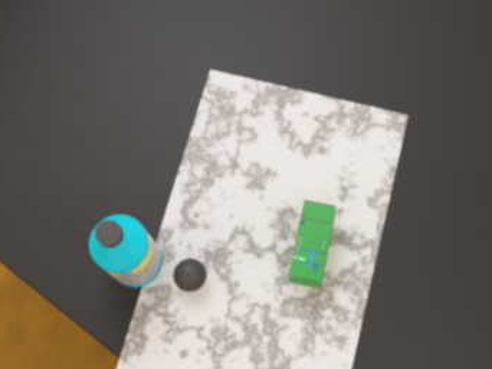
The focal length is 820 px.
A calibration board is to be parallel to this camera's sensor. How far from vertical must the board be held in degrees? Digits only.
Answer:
72
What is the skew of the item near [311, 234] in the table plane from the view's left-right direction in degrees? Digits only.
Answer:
78
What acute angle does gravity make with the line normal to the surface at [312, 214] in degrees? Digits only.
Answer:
0
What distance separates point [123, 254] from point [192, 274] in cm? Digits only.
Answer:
11
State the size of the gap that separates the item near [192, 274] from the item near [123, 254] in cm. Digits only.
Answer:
2
